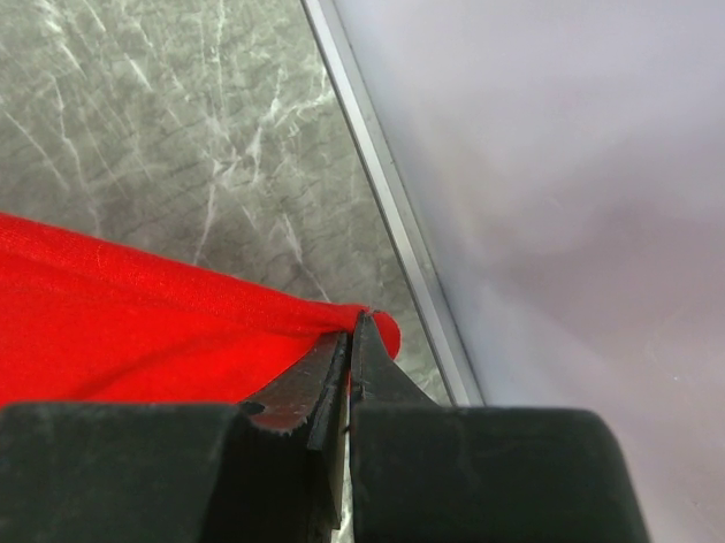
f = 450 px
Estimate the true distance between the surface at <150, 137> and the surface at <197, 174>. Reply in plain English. The real-world distance between the surface at <150, 137> and the surface at <197, 174> is approximately 3.5 cm.
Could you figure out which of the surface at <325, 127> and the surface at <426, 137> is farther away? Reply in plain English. Comparing the surface at <426, 137> and the surface at <325, 127>, the more distant object is the surface at <325, 127>.
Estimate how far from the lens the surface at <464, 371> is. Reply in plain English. The range from the camera to the surface at <464, 371> is 29.5 cm.
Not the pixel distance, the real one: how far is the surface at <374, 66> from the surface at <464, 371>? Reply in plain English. The 3D distance between the surface at <374, 66> and the surface at <464, 371> comes to 20.4 cm.
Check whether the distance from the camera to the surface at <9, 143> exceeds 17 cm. yep
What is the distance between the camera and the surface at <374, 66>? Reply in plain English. The image puts the surface at <374, 66> at a depth of 28.6 cm.
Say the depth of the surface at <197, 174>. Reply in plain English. From the lens, the surface at <197, 174> is about 27.6 cm away.
